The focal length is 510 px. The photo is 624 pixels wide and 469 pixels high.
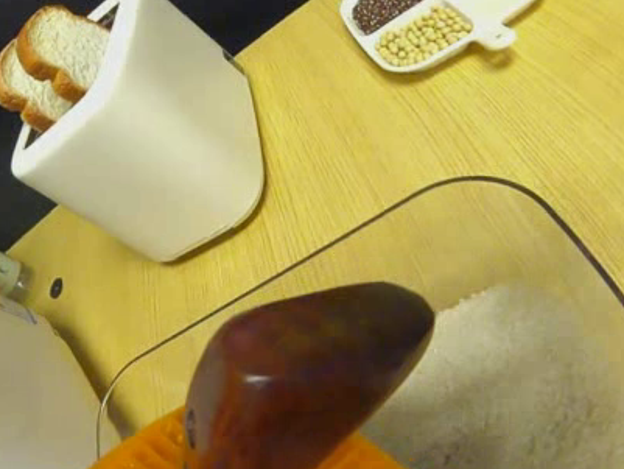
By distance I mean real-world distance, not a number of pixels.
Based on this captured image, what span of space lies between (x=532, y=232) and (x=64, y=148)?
27.3 centimetres

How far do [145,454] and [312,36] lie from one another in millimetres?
441

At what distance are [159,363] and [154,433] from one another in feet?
0.794

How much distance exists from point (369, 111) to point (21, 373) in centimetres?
30.8

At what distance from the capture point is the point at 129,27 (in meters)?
0.289

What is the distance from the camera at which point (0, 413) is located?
19.4 centimetres

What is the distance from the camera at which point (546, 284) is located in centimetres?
22.5

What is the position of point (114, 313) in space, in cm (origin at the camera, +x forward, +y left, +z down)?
(40.9, 17.0, 8.2)

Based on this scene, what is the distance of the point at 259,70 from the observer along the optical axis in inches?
18.36

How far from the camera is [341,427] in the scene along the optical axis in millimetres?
80

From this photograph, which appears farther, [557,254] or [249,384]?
[557,254]

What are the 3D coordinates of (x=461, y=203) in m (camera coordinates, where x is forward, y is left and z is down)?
(0.279, -0.087, -0.019)

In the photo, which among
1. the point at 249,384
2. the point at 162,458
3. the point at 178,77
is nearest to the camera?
the point at 249,384

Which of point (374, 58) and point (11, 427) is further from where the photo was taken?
point (374, 58)

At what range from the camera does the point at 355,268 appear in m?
0.298

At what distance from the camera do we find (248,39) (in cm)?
57.7

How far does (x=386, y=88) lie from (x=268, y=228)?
0.148 meters

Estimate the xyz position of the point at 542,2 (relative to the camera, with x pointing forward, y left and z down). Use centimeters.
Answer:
(30.4, -18.0, -18.6)

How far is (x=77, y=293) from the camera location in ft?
1.498

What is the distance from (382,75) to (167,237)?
0.711ft

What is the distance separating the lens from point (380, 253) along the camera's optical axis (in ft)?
0.962

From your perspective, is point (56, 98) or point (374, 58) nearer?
point (56, 98)

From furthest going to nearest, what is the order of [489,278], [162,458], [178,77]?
[178,77], [489,278], [162,458]
